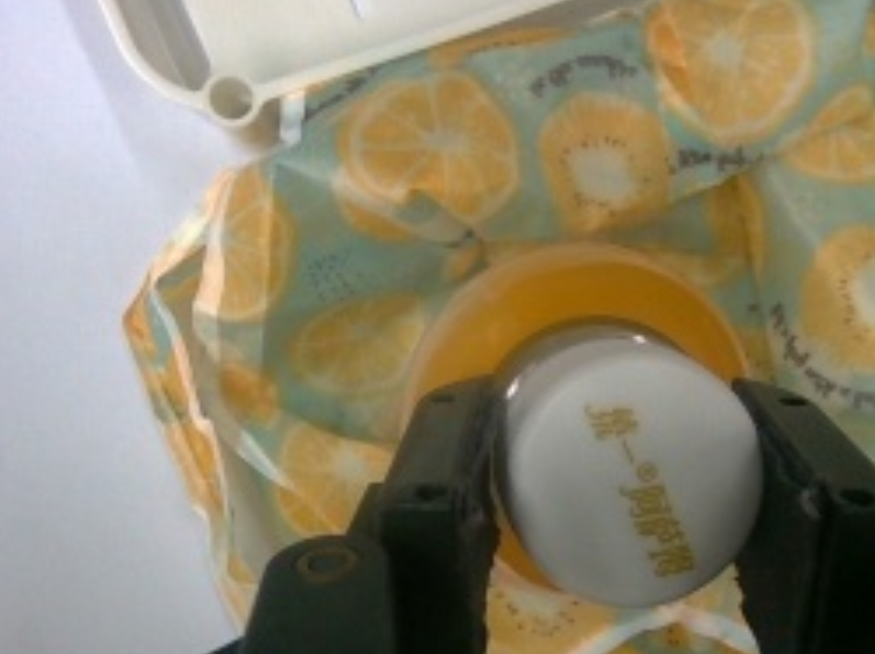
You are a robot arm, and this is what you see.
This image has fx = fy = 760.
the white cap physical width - 3.1cm
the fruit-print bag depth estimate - 23.1cm
